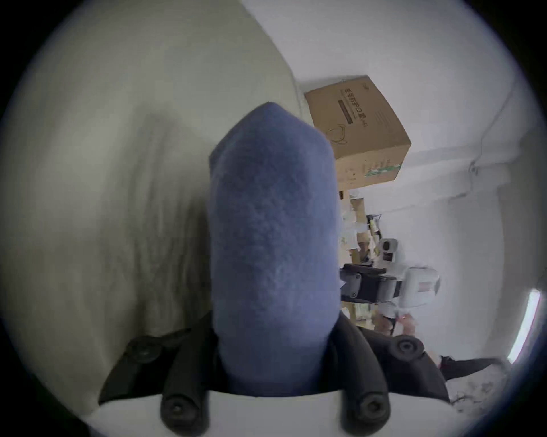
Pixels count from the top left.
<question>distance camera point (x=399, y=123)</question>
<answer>About 59.6 cm.</answer>
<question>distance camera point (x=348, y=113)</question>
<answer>About 74.2 cm.</answer>
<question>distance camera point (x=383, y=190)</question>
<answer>About 243.9 cm.</answer>
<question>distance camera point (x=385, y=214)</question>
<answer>About 268.8 cm.</answer>
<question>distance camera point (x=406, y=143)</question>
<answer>About 57.7 cm.</answer>
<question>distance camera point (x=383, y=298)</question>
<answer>About 16.9 cm.</answer>
